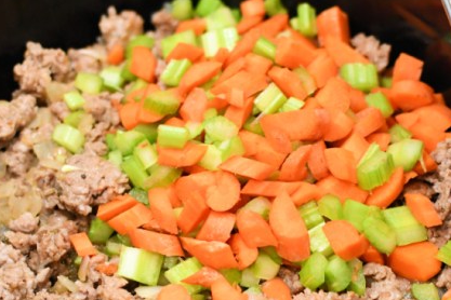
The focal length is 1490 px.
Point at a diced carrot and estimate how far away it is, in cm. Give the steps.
Pixel: (289, 229)
Edges: (278, 195), (299, 260)
Span in pixels = √((299 − 278)² + (260 − 195)²) = 68 px
Real span ≈ 2.8 cm
Depth = focal length × real span ÷ span in pixels = 1490 × 2.8 ÷ 68 = 61.4 cm
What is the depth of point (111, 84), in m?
0.69
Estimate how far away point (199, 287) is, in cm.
61.7
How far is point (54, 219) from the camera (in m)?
0.64
